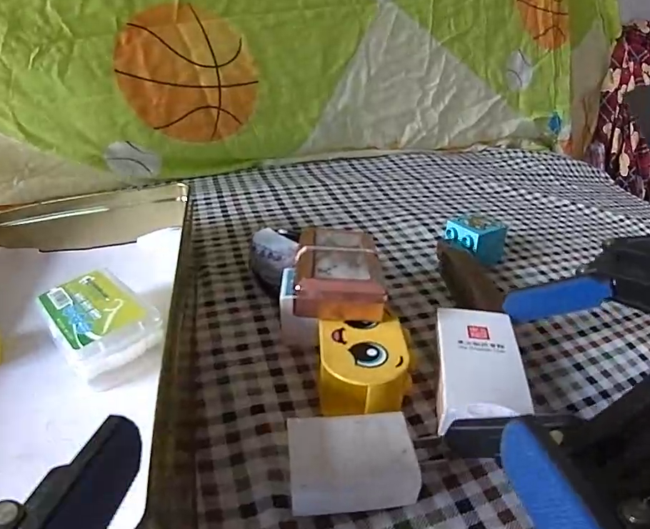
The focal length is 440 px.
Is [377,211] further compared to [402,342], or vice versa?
[377,211]

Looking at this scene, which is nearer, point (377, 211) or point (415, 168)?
point (377, 211)

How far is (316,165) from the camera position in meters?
0.527

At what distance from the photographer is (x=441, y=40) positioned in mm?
512

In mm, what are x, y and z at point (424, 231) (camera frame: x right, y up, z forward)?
(85, 29, 367)

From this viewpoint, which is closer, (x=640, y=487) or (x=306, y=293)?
(x=640, y=487)

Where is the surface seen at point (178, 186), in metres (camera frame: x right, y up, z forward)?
(-0.108, 0.059, 0.310)

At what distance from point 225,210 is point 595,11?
2.594 ft

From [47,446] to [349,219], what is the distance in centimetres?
30.2

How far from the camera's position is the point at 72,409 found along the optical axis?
0.175 m

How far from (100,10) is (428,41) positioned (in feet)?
1.291

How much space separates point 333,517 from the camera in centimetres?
14.1

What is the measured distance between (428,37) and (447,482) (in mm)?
525

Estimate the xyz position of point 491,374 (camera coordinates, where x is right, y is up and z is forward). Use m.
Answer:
(0.072, -0.047, 0.174)

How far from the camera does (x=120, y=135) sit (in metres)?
0.413

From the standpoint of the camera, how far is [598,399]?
0.192 meters

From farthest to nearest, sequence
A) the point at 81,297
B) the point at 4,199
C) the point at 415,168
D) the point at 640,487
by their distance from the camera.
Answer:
the point at 415,168 > the point at 4,199 > the point at 81,297 > the point at 640,487

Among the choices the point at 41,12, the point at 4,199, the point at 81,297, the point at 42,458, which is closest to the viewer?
the point at 42,458

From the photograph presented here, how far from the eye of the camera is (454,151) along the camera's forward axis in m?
0.595

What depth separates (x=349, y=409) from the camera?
175 millimetres

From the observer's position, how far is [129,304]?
0.683 feet

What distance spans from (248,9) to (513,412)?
17.39 inches

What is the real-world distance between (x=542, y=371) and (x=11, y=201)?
53.2cm
